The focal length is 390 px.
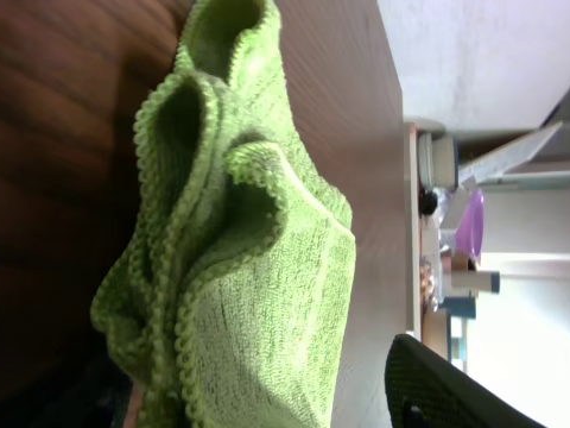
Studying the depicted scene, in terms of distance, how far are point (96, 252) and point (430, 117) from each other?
1199 millimetres

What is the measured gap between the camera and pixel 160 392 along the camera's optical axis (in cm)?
7.0

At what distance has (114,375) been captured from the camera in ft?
0.271

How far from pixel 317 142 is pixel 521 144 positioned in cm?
139.0

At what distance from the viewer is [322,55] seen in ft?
0.907

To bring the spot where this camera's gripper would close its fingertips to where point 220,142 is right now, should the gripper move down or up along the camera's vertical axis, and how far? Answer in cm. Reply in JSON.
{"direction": "up", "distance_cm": 5.0}

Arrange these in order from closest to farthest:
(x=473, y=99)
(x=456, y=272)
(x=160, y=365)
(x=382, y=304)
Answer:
(x=160, y=365) < (x=382, y=304) < (x=473, y=99) < (x=456, y=272)

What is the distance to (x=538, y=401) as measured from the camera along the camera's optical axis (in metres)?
3.056

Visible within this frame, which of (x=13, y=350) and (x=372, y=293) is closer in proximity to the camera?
(x=13, y=350)

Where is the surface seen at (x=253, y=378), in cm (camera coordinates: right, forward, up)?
(-0.9, 10.7, -4.6)

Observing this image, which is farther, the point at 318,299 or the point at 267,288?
the point at 318,299

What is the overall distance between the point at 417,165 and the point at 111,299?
122.0cm

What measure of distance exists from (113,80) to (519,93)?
1.147 meters

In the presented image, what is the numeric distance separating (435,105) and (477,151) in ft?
1.942

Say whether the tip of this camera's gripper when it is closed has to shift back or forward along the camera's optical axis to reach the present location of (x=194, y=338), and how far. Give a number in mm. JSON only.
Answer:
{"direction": "back", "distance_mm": 19}

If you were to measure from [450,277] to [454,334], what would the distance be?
1.364ft

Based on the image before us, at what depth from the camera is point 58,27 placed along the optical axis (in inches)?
3.14

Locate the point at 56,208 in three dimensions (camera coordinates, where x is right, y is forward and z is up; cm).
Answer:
(-4.9, 7.9, 0.1)

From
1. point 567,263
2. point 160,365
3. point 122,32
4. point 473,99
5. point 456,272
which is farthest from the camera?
point 567,263

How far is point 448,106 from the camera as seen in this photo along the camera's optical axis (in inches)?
42.29

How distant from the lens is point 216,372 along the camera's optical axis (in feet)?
0.297

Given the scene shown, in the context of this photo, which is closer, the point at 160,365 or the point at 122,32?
the point at 160,365

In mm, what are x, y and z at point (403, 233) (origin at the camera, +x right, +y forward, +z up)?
(247, 833, -41)

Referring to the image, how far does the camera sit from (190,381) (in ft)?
0.236

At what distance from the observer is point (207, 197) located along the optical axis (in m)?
0.083

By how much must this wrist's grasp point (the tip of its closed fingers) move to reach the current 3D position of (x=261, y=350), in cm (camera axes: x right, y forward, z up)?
(0.2, 1.6, -0.5)

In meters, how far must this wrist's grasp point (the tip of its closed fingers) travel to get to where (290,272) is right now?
0.036
